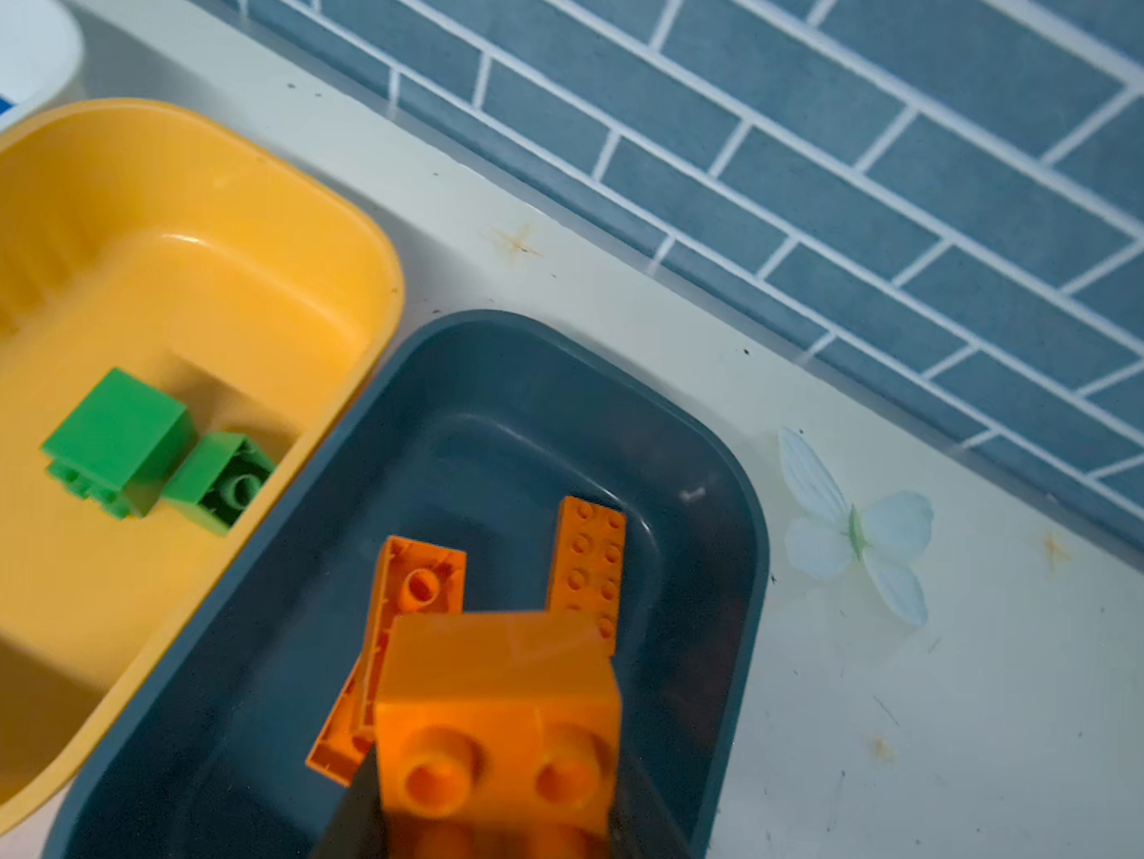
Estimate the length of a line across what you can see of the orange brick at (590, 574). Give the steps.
Physical size ~ 3.2 cm
Edges: (551, 571), (621, 578)
Apparent size = sqrt((621 - 551)**2 + (578 - 571)**2) = 70 px
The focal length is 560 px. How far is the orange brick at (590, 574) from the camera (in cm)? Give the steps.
Depth = focal length * physical size / apparent size = 560 * 3.2 / 70 = 25.6 cm
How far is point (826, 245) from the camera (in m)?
0.334
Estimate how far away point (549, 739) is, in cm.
7.0
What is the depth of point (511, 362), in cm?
24.8
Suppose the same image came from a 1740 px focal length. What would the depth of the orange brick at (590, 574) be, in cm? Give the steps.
Depth = focal length * physical size / apparent size = 1740 * 3.2 / 70 = 79.5 cm
